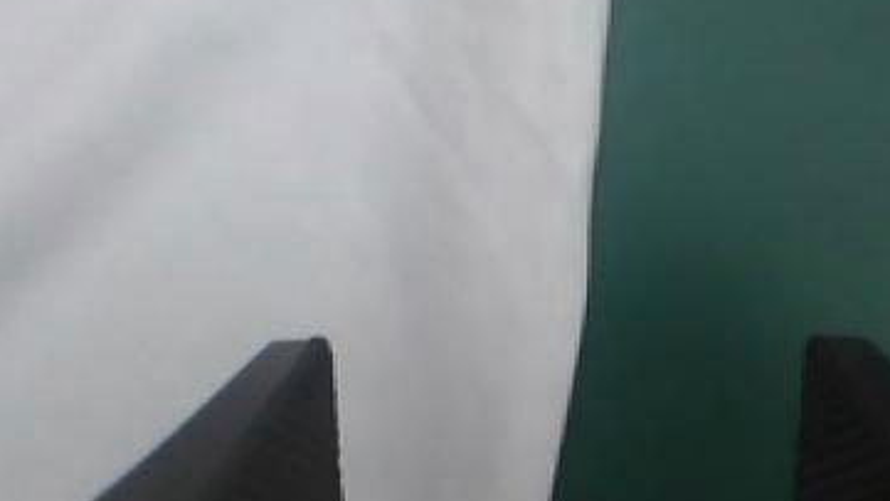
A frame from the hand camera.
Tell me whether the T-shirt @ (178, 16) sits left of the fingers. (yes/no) Yes
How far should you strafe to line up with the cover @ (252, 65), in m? Best guess: 0.048 m to the left.
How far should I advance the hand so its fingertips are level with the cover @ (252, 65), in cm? 7.9 cm forward.
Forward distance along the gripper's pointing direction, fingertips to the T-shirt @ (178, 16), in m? About 0.083 m along the axis.
